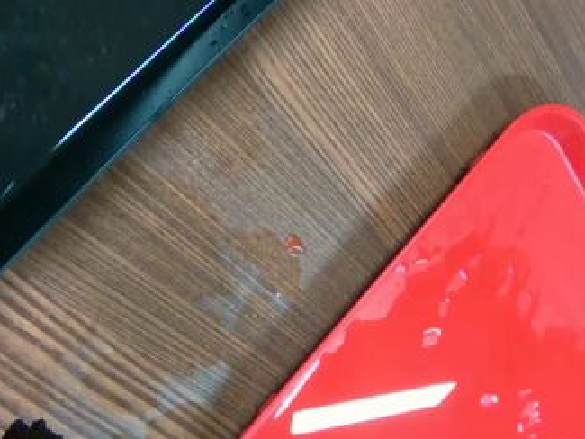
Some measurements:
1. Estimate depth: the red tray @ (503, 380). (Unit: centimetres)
35.7 cm
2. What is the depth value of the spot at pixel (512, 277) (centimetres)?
34.0 cm
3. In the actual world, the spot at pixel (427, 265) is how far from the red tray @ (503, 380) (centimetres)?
11.0 cm
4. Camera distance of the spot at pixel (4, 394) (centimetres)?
24.3 cm
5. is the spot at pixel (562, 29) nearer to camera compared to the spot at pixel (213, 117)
no
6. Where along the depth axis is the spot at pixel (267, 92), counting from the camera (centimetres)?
25.8 cm
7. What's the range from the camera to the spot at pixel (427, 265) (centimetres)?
31.1 cm
